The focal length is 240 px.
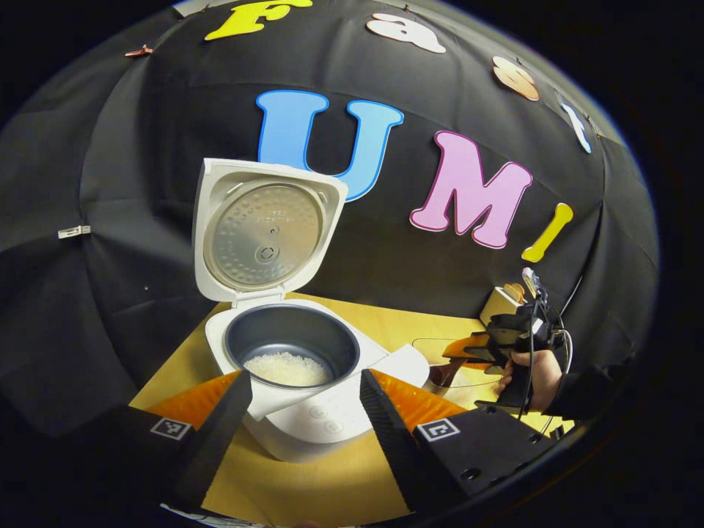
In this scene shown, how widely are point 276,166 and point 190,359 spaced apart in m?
0.411

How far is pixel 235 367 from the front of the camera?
22.4 cm

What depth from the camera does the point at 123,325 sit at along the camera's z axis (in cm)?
41.5

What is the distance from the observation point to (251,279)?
0.348 m

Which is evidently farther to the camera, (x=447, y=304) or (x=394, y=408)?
(x=447, y=304)

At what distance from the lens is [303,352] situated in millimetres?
405

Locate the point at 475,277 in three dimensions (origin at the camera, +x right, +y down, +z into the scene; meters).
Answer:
(0.409, 0.046, 0.698)

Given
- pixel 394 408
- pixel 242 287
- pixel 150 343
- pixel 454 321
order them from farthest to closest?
pixel 454 321 > pixel 150 343 > pixel 242 287 > pixel 394 408

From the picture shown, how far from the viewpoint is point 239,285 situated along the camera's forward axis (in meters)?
0.334

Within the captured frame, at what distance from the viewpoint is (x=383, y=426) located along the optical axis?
8.8cm

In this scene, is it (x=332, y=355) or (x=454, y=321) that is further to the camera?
(x=454, y=321)

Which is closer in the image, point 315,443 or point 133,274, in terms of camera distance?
point 315,443

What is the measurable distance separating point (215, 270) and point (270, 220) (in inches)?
4.42

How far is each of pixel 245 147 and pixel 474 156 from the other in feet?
1.803

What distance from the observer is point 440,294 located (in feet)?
2.395

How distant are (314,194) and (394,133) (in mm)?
289

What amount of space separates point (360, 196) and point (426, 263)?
0.291 meters

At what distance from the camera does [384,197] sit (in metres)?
0.535

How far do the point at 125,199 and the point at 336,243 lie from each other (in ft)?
1.963

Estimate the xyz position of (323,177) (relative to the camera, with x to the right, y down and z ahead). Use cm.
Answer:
(-3.7, -14.4, 32.3)

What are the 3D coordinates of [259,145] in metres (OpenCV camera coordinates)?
(-0.189, -0.302, 0.431)

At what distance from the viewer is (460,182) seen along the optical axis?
51.6cm

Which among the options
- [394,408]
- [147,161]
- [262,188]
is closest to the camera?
[394,408]
